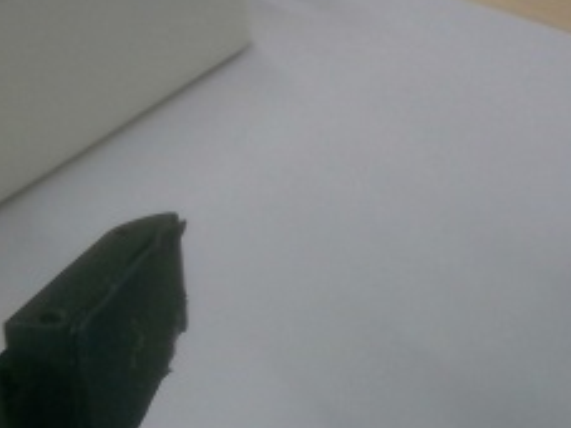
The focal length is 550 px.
dist the point at column 16, row 220 to the point at column 210, row 253 (cm): 10.3
the point at column 157, row 399 vs the point at column 270, row 253 farther: point at column 270, row 253
the point at column 501, row 396 distance from lens (cm): 18.9
the point at column 554, row 225 z distance from camera (cm): 23.0
distant one of the point at column 290, row 1, the point at column 210, row 253: point at column 290, row 1
the point at column 16, row 220 depth (from camera) (cm): 28.1
the point at column 290, row 1 distance from the point at column 554, row 225 (cm): 24.9
